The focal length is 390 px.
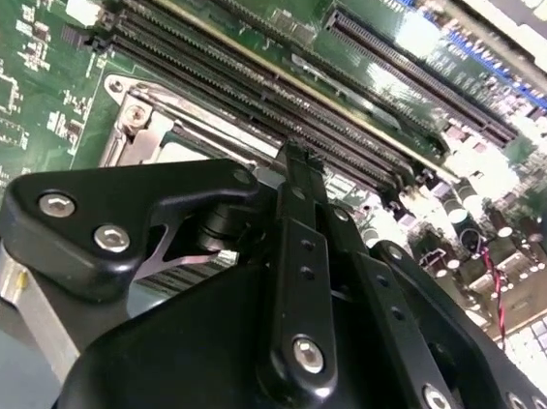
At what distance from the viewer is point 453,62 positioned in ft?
0.472

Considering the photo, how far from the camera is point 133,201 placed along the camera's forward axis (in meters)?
0.082

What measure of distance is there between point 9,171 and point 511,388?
214 millimetres

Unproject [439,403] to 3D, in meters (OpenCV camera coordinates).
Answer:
(0.027, 0.033, 0.065)

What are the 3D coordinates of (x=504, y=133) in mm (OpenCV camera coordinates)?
(90, -28, 149)

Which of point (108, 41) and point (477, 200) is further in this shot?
point (477, 200)

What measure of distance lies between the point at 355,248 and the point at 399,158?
7.4cm

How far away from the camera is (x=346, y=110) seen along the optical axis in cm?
12.3

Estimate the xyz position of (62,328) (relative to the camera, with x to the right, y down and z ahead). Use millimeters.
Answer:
(-36, 21, 65)

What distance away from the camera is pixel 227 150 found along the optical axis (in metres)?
0.166

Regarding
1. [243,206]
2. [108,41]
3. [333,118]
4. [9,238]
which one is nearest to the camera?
[9,238]

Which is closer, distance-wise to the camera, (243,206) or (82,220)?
(82,220)

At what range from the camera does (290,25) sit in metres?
0.138

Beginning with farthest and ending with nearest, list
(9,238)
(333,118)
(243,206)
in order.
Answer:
(333,118) > (243,206) > (9,238)

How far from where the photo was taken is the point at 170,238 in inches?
3.87

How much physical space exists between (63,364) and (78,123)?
0.421 ft

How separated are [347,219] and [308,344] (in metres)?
0.062

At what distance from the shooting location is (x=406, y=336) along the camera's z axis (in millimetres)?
76

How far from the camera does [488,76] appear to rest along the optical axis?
146 millimetres

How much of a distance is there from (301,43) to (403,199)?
7.8cm

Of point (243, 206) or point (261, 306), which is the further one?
point (243, 206)

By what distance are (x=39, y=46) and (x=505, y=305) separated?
0.242m

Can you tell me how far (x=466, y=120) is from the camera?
0.147m
